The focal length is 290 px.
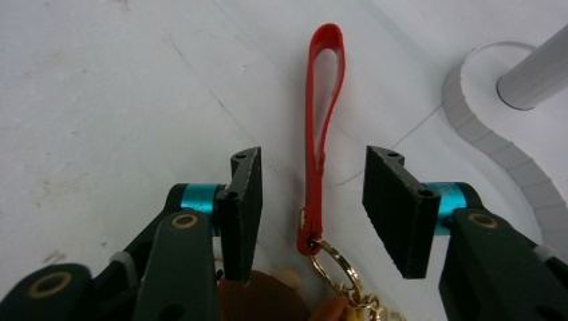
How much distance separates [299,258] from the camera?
0.124 m

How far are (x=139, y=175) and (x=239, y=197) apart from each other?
0.085m

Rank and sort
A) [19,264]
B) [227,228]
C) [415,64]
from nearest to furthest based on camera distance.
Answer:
1. [227,228]
2. [19,264]
3. [415,64]

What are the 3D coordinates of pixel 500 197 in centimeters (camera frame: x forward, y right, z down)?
(13.3, 10.0, 1.7)

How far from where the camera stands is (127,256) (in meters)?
0.067

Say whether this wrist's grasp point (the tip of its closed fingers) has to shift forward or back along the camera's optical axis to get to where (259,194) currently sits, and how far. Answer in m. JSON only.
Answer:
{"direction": "back", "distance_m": 0.018}

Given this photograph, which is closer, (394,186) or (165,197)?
(394,186)

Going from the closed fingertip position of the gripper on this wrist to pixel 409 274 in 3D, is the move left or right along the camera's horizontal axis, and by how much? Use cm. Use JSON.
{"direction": "right", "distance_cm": 2.3}

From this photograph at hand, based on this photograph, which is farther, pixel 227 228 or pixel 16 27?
pixel 16 27

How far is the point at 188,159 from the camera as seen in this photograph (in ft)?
0.451

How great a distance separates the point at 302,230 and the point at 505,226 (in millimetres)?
72

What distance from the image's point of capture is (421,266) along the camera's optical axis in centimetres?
7.3

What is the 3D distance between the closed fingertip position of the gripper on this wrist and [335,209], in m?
0.028

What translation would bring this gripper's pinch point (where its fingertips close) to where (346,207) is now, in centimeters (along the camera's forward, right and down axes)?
(1.8, 1.9, 1.5)

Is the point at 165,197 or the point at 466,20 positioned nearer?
the point at 165,197

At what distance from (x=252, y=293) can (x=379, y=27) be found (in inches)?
5.93

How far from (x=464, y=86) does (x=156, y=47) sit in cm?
15.9

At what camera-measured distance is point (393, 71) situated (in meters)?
0.154

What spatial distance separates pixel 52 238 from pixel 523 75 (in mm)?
216

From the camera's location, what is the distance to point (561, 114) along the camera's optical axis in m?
0.134

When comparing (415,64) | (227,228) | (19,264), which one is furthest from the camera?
(415,64)

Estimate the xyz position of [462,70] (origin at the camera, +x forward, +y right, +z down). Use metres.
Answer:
(0.140, 0.086, -0.043)

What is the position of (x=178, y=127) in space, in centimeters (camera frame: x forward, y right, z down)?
(14.3, -5.1, -1.6)

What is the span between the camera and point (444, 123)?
0.144 metres

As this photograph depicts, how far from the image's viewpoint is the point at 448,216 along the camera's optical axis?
2.89 inches

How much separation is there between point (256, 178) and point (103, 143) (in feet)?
0.306

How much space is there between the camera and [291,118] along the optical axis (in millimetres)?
144
